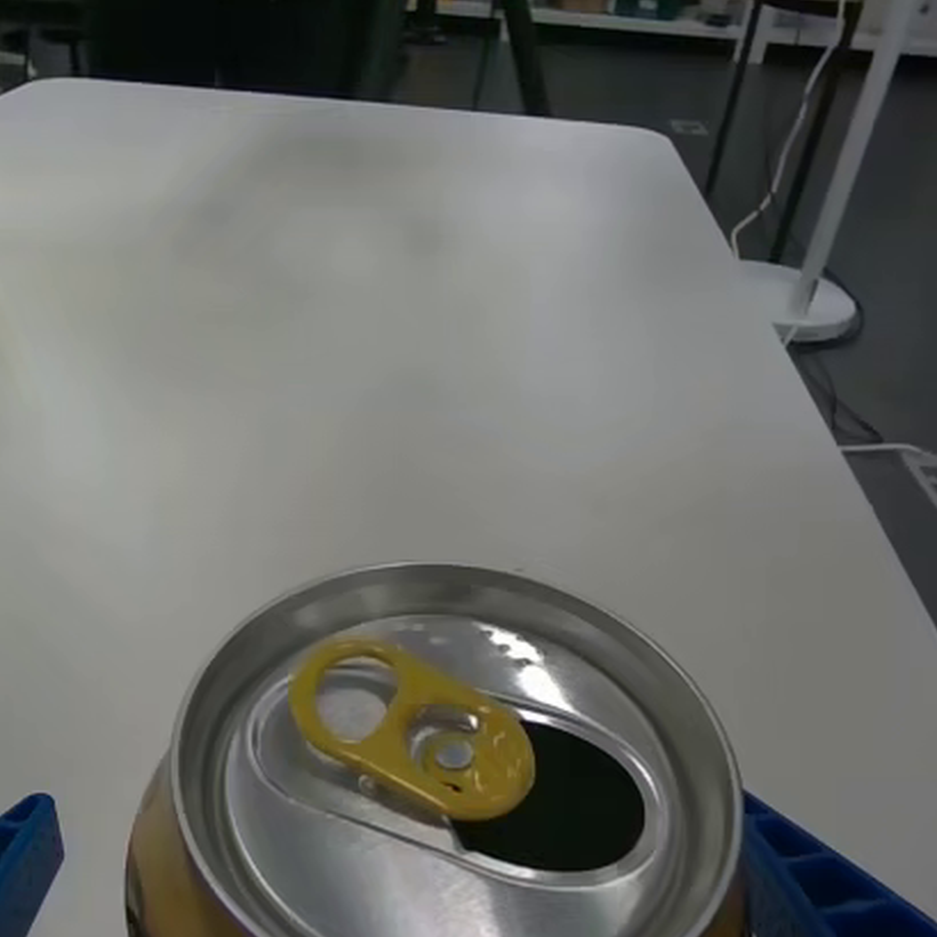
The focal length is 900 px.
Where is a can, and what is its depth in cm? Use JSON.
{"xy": [403, 926], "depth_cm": 7.6}
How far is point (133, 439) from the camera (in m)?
0.363
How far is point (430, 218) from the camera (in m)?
0.603
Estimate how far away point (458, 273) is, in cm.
52.8
